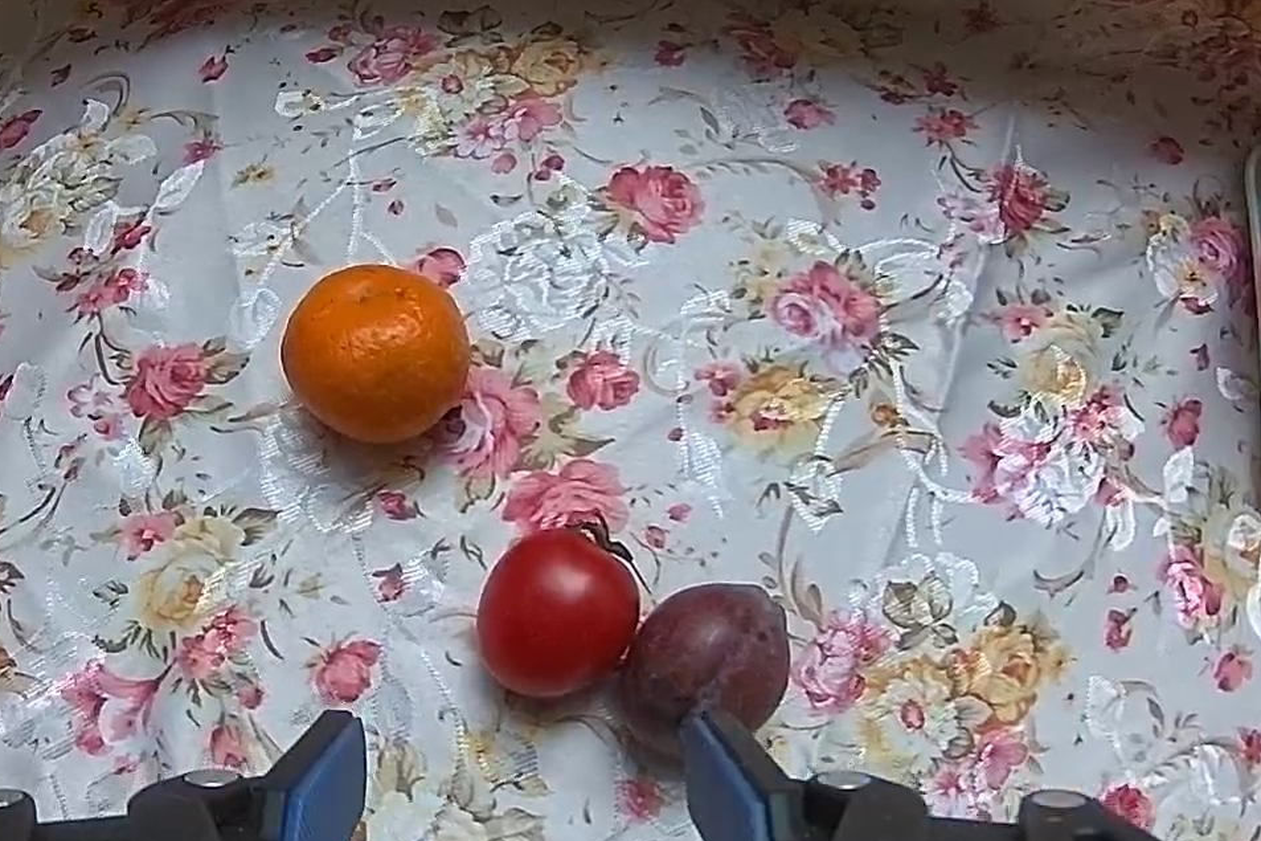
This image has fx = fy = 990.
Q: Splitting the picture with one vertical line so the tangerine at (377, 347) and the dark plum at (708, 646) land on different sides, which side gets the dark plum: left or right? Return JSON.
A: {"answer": "right"}
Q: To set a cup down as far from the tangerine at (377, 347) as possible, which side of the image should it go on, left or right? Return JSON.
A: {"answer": "right"}
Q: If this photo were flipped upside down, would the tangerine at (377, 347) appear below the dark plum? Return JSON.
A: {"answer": "yes"}
